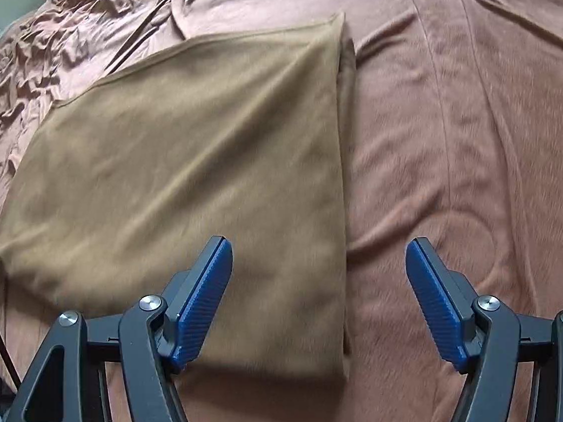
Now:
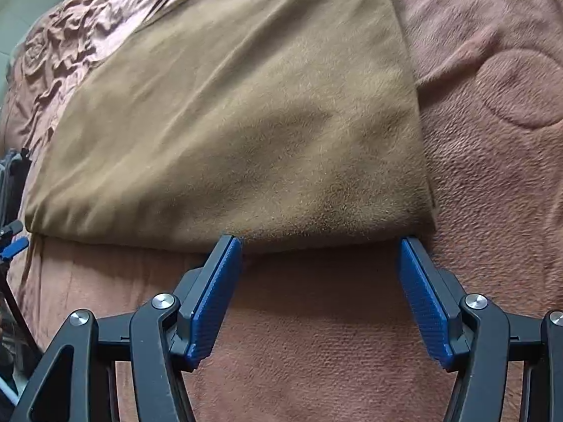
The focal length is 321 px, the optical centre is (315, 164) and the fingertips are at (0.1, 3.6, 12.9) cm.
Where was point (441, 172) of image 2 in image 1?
[360, 328]
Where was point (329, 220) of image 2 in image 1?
[267, 366]
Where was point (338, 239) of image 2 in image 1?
[274, 377]
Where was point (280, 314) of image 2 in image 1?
[231, 410]
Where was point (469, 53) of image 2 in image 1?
[404, 217]
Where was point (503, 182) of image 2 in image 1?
[410, 339]
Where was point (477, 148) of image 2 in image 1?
[393, 309]
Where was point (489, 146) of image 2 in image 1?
[403, 309]
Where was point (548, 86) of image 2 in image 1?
[471, 254]
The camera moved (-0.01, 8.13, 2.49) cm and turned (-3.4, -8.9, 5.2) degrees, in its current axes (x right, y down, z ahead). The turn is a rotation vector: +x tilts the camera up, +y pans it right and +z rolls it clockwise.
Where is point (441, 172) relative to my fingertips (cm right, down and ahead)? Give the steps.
Same point in image 1: (360, 328)
Lens distortion: too large to triangulate
Depth: about 15.3 cm
Right of the camera: about 6.4 cm
Down from the camera: about 0.4 cm
From the fingertips = (right, down, depth) - fingertips = (6.4, 0.4, 15.3) - (0.1, 3.6, 12.9) = (6.3, -3.2, 2.4) cm
Would the fingertips close on that exact spot? no
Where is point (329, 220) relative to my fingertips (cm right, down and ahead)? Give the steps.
Same point in image 1: (267, 366)
Lens distortion: too large to triangulate
Depth: about 14.4 cm
Right of the camera = (x - centre x) * depth / focal length = (329 - 315) * 14.4 / 321 = 0.6 cm
Down from the camera = (y - centre y) * depth / focal length = (220 - 164) * 14.4 / 321 = 2.5 cm
From the fingertips = (right, down, depth) - fingertips = (0.6, 2.5, 14.4) - (0.1, 3.6, 12.9) = (0.5, -1.1, 1.5) cm
Would the fingertips close on that exact spot? no
